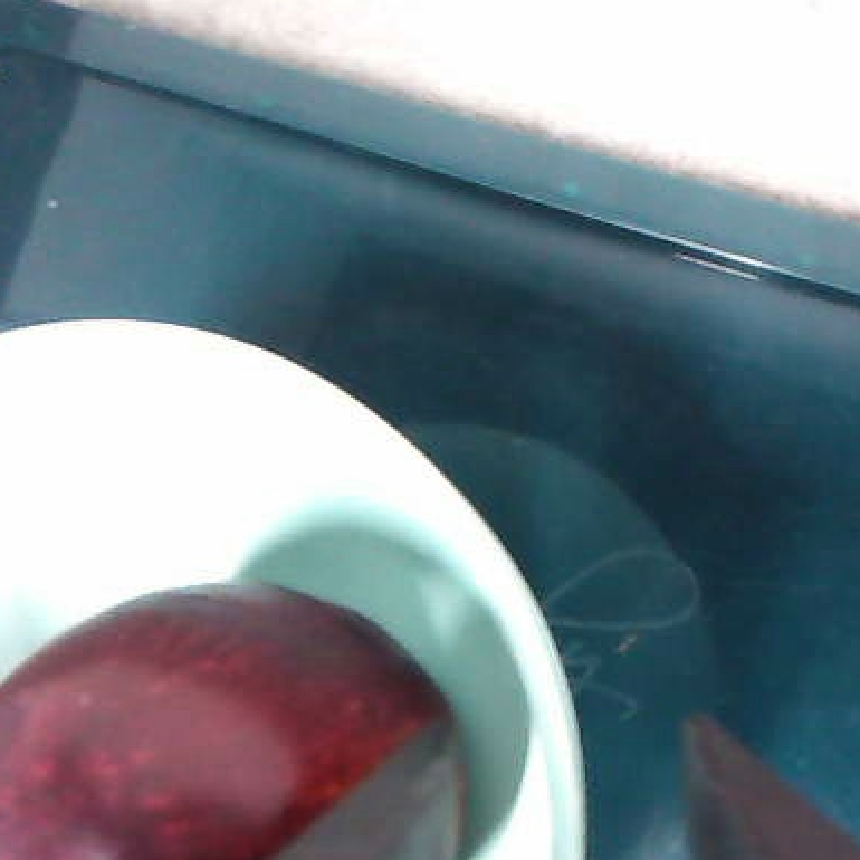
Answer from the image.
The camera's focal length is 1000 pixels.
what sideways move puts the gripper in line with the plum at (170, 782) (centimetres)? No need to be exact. It comes to 4cm left.
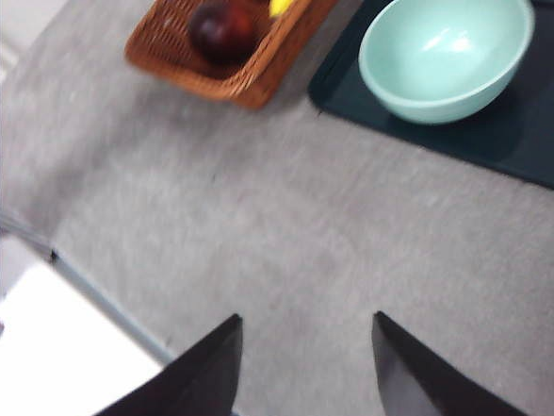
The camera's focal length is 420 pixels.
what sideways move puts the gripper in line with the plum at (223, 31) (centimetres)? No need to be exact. It comes to 8cm left.
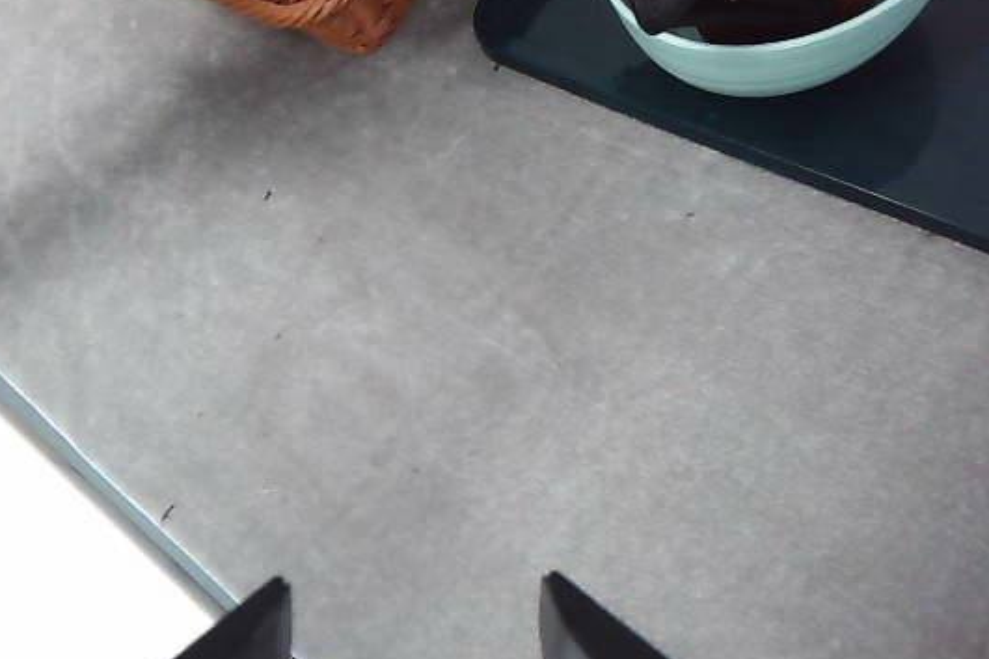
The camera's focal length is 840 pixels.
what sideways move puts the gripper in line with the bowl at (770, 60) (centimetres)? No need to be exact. It comes to 12cm right.
